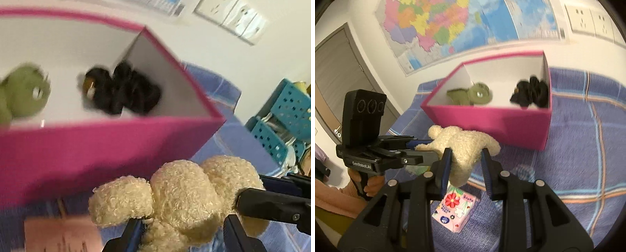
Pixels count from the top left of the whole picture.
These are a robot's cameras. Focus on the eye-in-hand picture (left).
Q: Work out how far the cream plush at (180,202) is from pixel (19,102). [centimeters] Tell me briefly.
A: Roughly 20.1 centimetres.
Q: quick q: pixel (302,107) under 100 centimetres from the cam?
A: yes
Q: What is the depth value of pixel (139,157), in centimeters? Tell me briefly.
A: Close to 21.2 centimetres.
Q: When you look at this picture and think about how far things are from the camera, which would you say is nearer, pixel (276,62) or the cream plush at (180,202)? Answer in a sentence.
A: It looks like the cream plush at (180,202) is nearer.
Q: I'm trying to tell which is farther from the camera, pixel (123,193) or pixel (19,102). Answer in a sentence.
A: Pixel (19,102) is farther.
